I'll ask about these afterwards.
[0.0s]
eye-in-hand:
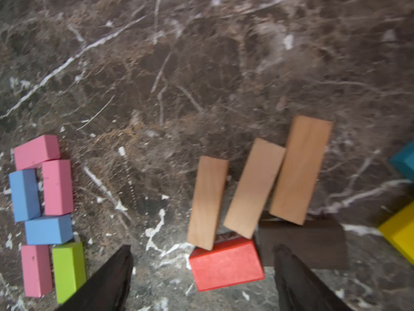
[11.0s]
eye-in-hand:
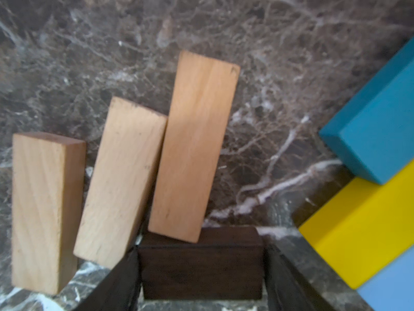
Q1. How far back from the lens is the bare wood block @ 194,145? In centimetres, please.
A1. Roughly 7.4 cm.

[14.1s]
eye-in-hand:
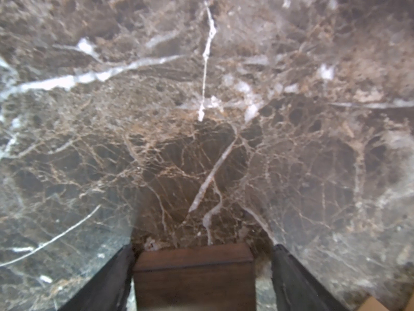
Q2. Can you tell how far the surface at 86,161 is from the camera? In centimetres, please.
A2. Approximately 9.2 cm.

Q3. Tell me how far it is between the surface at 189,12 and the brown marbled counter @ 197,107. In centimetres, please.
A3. Best guess: 4.5 cm.

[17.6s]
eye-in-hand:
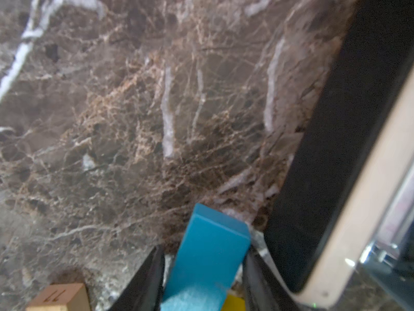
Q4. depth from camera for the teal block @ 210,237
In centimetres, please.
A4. Approximately 8.0 cm.

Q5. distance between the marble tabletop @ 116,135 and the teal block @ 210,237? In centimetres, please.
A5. ~6.9 cm

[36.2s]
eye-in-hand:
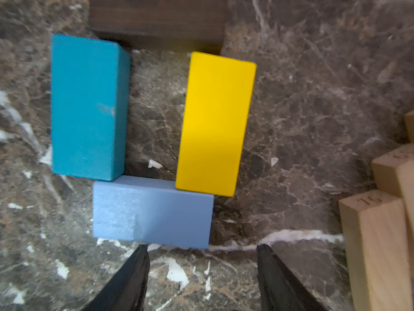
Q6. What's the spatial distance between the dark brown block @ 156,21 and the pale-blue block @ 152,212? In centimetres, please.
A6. Around 8.4 cm, point to point.

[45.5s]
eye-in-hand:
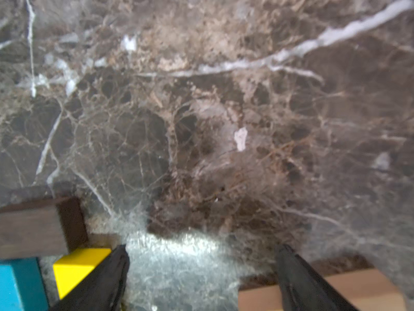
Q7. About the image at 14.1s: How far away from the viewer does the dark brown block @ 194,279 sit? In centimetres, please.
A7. It's roughly 8.3 cm from the lens.

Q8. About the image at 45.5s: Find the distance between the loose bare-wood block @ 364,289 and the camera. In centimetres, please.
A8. Looks like 8.4 cm.

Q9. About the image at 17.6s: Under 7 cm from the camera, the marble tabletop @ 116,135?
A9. no

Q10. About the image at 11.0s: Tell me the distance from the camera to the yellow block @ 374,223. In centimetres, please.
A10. The depth is 7.8 cm.

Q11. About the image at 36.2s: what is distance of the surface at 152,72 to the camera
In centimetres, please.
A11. Close to 9.3 cm.

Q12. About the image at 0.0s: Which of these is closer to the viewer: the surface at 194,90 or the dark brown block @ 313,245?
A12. The dark brown block @ 313,245 is nearer.

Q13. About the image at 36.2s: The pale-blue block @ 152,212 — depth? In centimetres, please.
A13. 8.9 cm, roughly.

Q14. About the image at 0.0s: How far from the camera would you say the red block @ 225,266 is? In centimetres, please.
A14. I'd estimate 14.8 cm.

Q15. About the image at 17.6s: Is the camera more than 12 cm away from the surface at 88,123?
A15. no

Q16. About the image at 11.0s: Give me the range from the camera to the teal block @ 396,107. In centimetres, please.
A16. It's roughly 7.1 cm from the lens.

